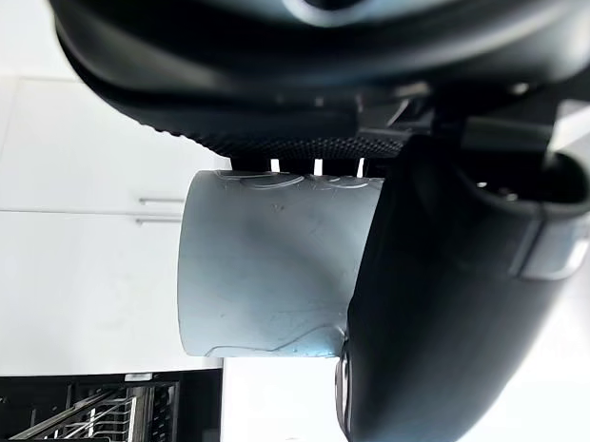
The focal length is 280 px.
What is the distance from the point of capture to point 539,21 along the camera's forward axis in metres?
0.035

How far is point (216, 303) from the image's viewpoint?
0.083 meters

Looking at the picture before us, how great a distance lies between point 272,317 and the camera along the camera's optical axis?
0.083 metres

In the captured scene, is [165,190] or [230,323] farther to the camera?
[165,190]

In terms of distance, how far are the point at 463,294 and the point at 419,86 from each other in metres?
0.032

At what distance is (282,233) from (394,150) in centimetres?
3.8

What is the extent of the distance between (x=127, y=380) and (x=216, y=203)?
2.698 feet

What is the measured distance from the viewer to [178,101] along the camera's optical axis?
5.2 cm

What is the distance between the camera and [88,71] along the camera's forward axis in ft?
0.166

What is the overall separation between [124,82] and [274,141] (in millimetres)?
32

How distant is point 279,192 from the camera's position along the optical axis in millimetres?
89

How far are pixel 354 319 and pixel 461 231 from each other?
38 millimetres

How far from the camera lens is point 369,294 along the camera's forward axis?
0.195 feet

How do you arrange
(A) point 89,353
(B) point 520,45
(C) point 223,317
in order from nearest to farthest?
(B) point 520,45, (C) point 223,317, (A) point 89,353

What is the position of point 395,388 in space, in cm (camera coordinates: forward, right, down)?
(5.5, 2.0, 3.4)

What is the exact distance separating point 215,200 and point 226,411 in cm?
77.3

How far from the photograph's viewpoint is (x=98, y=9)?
0.131ft

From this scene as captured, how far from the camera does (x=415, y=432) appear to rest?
59mm

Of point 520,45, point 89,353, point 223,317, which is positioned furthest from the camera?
point 89,353

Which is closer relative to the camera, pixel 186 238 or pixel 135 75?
pixel 135 75

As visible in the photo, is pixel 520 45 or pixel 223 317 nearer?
pixel 520 45

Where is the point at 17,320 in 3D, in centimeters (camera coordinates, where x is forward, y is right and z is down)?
(69.4, -67.0, 24.2)

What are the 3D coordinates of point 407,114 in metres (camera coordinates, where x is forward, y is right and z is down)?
(0.049, 0.019, -0.018)
